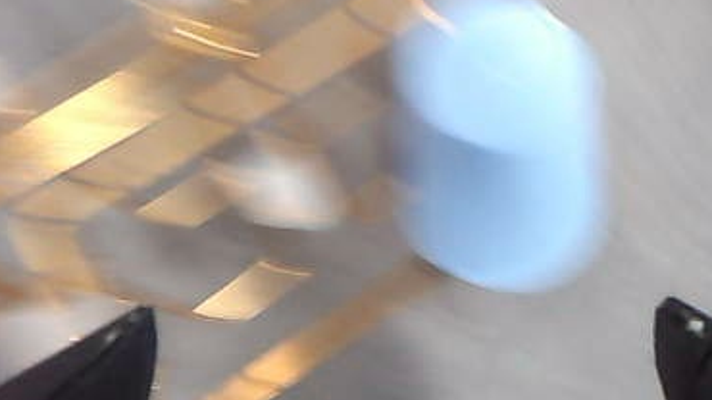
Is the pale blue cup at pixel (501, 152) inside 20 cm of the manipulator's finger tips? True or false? true
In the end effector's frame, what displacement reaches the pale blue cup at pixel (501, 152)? 3.0 cm to the right, 2.6 cm down and 14.9 cm forward
